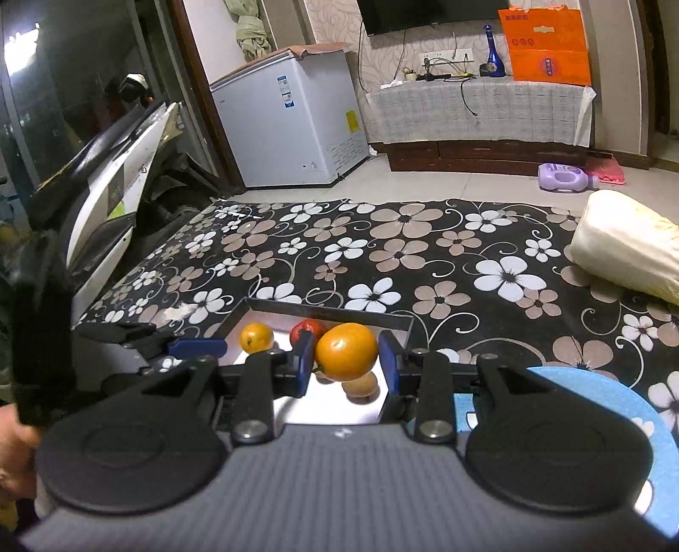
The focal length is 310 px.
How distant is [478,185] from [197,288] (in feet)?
4.714

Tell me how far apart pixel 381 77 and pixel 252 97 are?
0.880 m

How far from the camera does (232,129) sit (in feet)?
6.589

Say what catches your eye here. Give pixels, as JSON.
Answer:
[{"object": "blue plate", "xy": [615, 399]}]

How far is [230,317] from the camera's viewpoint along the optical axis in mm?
293

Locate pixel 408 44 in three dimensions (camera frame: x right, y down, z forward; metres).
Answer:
(0.410, -1.398, 1.655)

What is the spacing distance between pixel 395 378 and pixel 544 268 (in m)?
0.277

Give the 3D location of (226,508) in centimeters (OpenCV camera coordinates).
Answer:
(-1.8, 3.8, 3.5)

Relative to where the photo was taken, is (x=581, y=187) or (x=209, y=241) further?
(x=581, y=187)

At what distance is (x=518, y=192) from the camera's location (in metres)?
1.326

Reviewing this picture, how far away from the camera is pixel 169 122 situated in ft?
3.498

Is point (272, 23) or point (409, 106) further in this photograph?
point (272, 23)

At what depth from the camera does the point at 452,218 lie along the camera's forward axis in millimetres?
413

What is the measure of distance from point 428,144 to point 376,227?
1413 mm

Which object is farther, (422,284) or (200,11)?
(200,11)

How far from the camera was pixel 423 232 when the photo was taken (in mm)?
404

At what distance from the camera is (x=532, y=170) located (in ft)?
4.541

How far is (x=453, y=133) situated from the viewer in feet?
4.991
